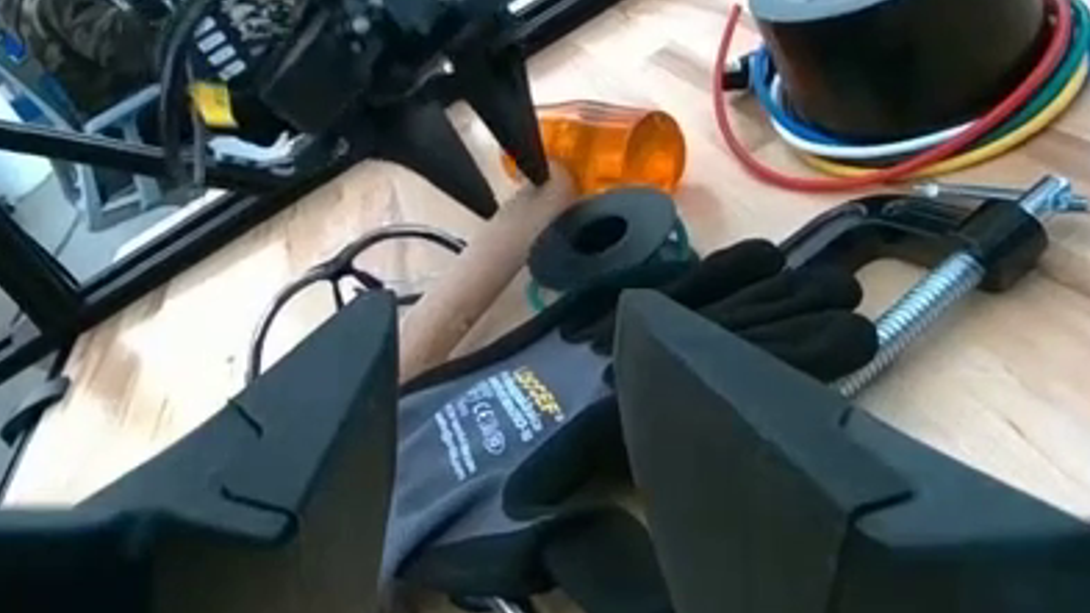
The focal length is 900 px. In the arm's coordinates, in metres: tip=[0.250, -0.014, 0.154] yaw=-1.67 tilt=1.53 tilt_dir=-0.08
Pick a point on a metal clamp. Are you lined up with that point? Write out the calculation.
Metal clamp: at (936, 284)
Spot straight below the gripper: below the picture
Error right in the picture ≈ 0.089 m
Error up in the picture ≈ 0.160 m
Picture right, in the arm's axes = (cos(yaw), sin(yaw)) = (cos(-1.67), sin(-1.67)) = (-0.099, -0.995)
Picture up, in the arm's axes = (-sin(yaw), cos(yaw)) = (0.995, -0.099)
Move = error right × picture right + error up × picture up = 0.089 × (-0.099, -0.995) + 0.160 × (0.995, -0.099) = (0.150, -0.104) m
Target = tip + move = (0.250, -0.014) + (0.150, -0.104) = (0.400, -0.118) m
Distance to move = √(0.150² + (-0.104)²) = 0.183 m
Lined up (within 0.02 m)? 0.183 ≥ 0.02, so no
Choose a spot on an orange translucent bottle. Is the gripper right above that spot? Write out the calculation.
Orange translucent bottle: at (608, 137)
Spot straight below the gripper: below the picture
Error right in the picture ≈ 0.020 m
Error up in the picture ≈ 0.329 m
Picture right, in the arm's axes = (cos(yaw), sin(yaw)) = (cos(-1.67), sin(-1.67)) = (-0.099, -0.995)
Picture up, in the arm's axes = (-sin(yaw), cos(yaw)) = (0.995, -0.099)
Move = error right × picture right + error up × picture up = 0.020 × (-0.099, -0.995) + 0.329 × (0.995, -0.099) = (0.325, -0.052) m
Target = tip + move = (0.250, -0.014) + (0.325, -0.052) = (0.575, -0.066) m
Distance to move = √(0.325² + (-0.052)²) = 0.329 m
Lined up (within 0.02 m)? 0.329 ≥ 0.02, so no
